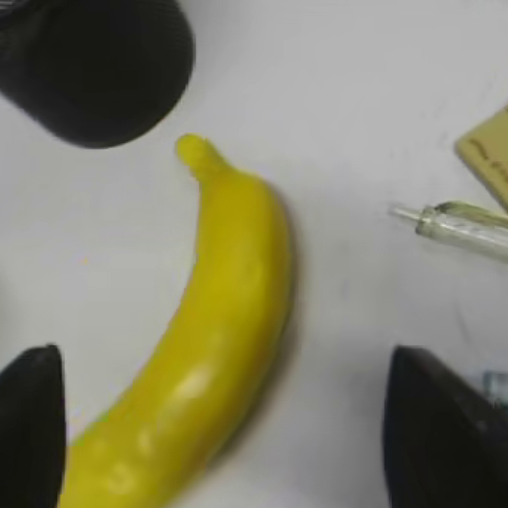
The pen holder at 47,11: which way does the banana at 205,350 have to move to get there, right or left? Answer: left
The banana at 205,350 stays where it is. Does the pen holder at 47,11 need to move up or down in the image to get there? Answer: down
